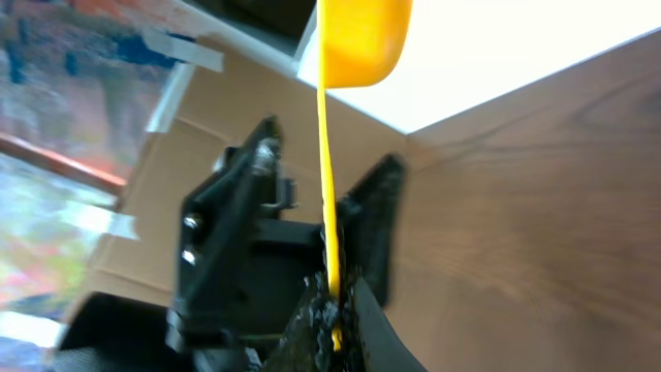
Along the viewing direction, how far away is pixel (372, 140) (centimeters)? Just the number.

91.6

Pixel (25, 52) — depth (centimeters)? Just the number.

72.9

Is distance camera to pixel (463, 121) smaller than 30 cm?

no

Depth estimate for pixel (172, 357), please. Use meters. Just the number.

0.191

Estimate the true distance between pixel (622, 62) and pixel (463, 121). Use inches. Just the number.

11.8

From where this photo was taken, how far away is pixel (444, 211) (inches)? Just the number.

25.0

